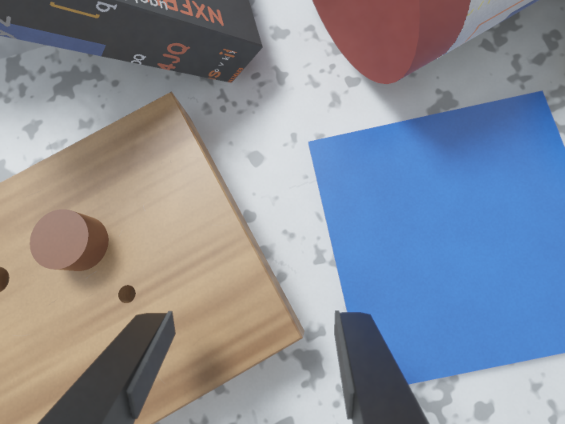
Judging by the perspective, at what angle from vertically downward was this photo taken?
13 degrees.

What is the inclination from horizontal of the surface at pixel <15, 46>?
90 degrees.

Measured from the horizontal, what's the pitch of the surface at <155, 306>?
0 degrees.

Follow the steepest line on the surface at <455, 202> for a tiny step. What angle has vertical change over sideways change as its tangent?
0 degrees.

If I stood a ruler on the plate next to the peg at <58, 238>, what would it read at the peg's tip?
1.0 centimetres.

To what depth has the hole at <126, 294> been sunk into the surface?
0.7 centimetres.

